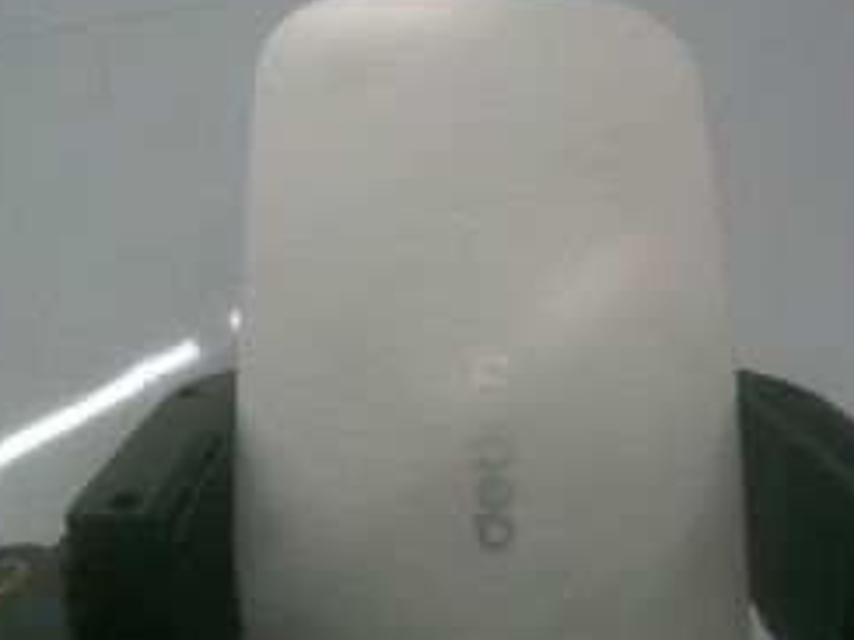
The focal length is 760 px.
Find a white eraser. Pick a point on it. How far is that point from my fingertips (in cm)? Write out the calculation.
Where the fingertips would meet: at (474, 425), depth ≈ 11.4 cm
White eraser: at (488, 526), depth ≈ 8.7 cm
Ahead = object depth - fingertip depth = 8.7 - 11.4 = -2.7 cm
Right of the fingertips ≈ -0.1 cm
Down from the fingertips ≈ 1.0 cm
Distance = √(ahead² + right² + down²) = √((-2.7)² + (-0.1)² + 1.0²) = 2.9 cm
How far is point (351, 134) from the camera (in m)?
0.097
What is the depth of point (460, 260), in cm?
9.3
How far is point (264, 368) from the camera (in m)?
0.091
